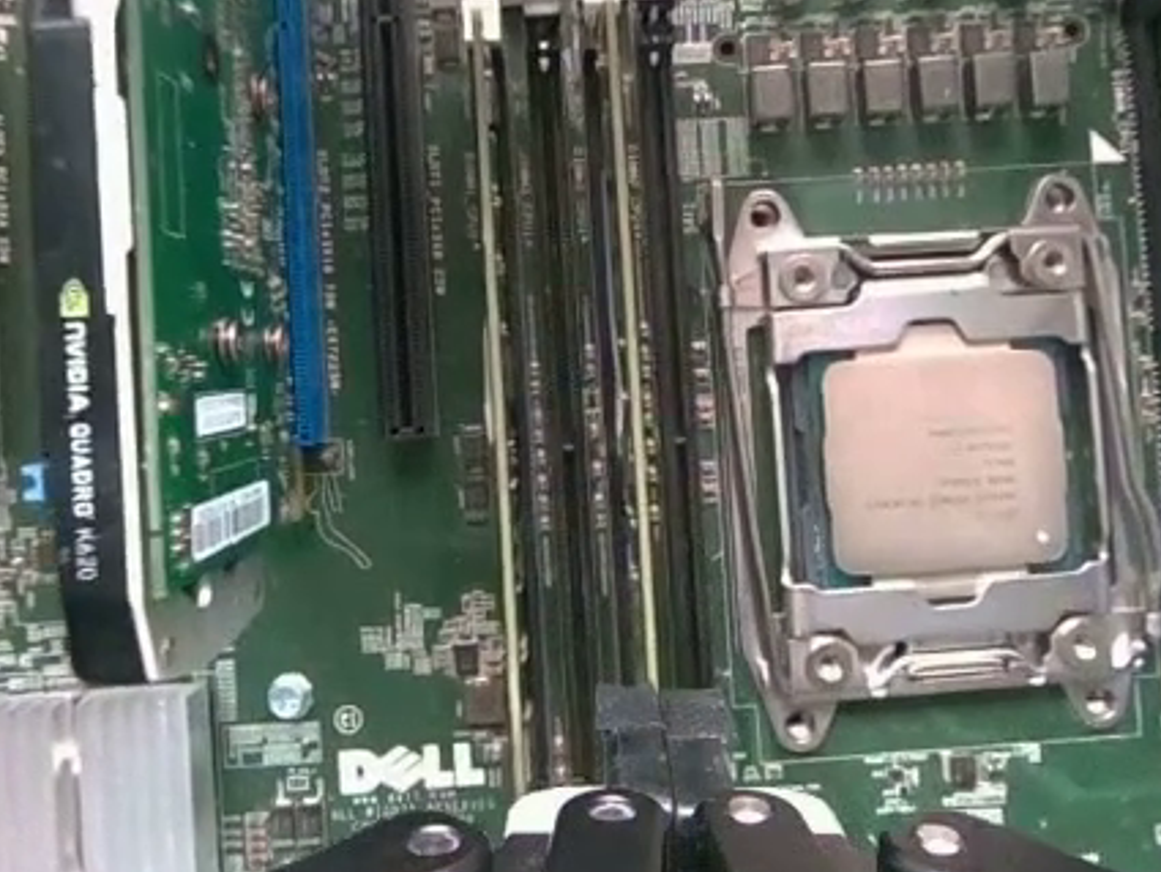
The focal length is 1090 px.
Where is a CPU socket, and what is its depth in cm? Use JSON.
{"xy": [946, 444], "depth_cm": 19.5}
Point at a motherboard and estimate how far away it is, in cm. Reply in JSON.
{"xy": [408, 679], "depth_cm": 19.9}
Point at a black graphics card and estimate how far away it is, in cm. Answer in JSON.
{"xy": [91, 332], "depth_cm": 13.1}
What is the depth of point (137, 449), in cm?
13.2
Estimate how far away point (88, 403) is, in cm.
13.1
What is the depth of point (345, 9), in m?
0.204
